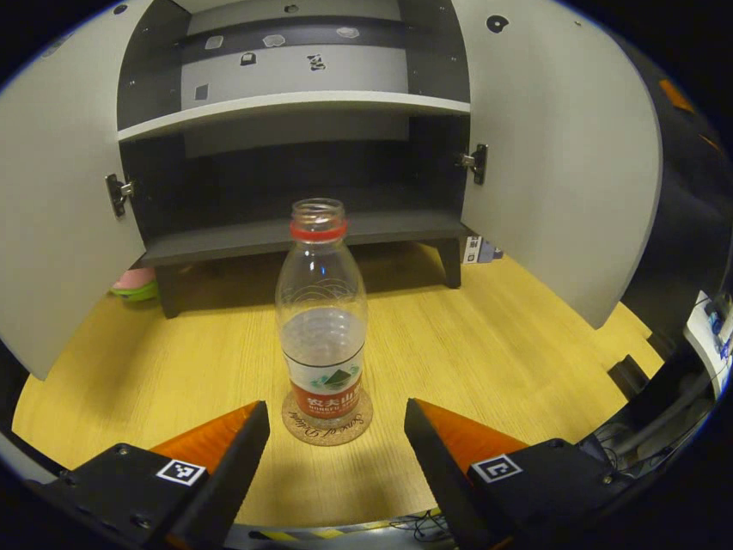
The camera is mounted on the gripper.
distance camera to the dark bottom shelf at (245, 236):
339 mm
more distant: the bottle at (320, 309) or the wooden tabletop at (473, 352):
The wooden tabletop
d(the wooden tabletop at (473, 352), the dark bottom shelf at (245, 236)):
351 mm
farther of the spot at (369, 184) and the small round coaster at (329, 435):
The spot at (369, 184)
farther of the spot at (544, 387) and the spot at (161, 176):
The spot at (161, 176)
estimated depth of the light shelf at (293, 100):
233 mm
